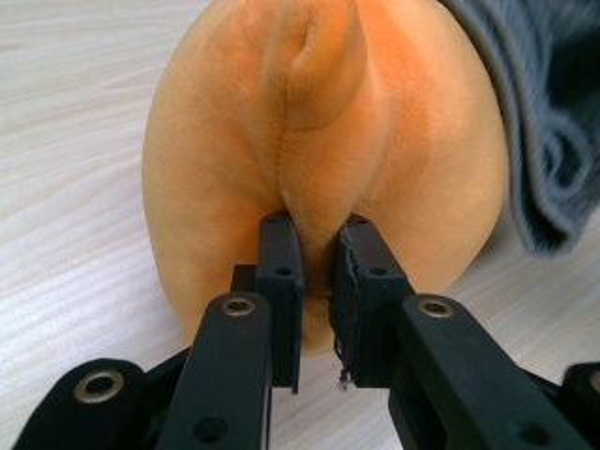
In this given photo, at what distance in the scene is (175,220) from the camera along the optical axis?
10.6 centimetres

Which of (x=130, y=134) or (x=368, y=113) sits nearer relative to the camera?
(x=368, y=113)

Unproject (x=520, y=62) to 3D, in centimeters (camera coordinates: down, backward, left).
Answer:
(-5.6, -14.4, -7.6)

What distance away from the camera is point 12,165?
194 millimetres

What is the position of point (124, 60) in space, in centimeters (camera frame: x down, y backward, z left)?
(-10.5, -25.3, 11.2)

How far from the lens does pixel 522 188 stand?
0.172 meters

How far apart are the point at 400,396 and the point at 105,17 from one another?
307 mm

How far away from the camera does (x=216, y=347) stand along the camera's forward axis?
62 millimetres

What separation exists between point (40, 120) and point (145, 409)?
21.3cm

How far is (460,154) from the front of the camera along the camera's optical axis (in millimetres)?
101

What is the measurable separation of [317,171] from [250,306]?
3.4 cm

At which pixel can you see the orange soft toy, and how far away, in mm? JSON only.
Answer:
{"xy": [321, 141], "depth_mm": 87}

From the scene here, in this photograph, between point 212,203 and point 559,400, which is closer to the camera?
point 559,400

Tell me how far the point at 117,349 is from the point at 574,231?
202 millimetres

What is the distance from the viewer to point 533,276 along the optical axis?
0.221 metres

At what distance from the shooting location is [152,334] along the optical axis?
0.164 m

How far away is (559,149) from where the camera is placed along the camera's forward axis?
0.169 meters

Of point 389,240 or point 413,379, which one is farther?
point 389,240
